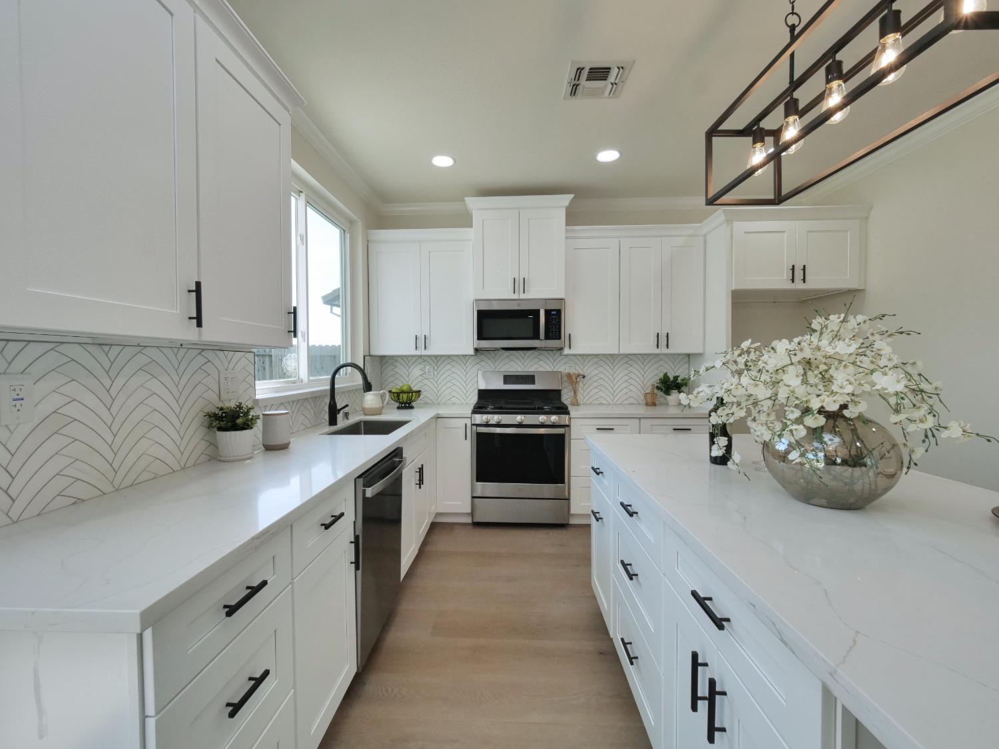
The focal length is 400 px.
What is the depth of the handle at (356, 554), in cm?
150.0
